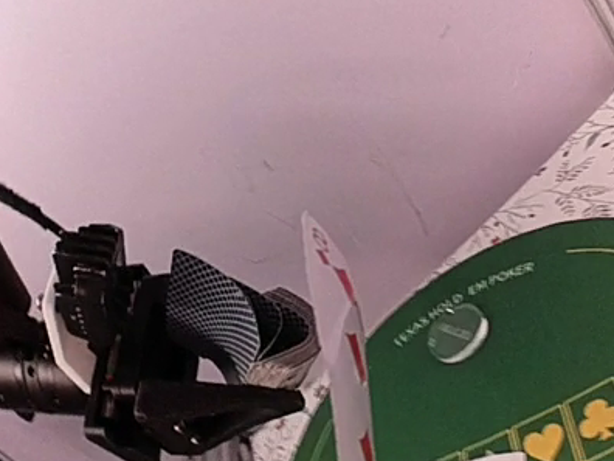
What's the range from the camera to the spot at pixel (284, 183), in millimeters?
Approx. 578 mm
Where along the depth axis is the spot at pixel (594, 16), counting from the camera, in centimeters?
Approx. 55.6 cm
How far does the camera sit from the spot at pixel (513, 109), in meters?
Approx. 0.588 m
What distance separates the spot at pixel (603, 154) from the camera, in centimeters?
Approx. 48.2 cm
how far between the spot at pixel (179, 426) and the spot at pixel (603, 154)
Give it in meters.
Approx. 0.472 m
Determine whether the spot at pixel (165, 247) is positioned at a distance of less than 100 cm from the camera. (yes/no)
Yes
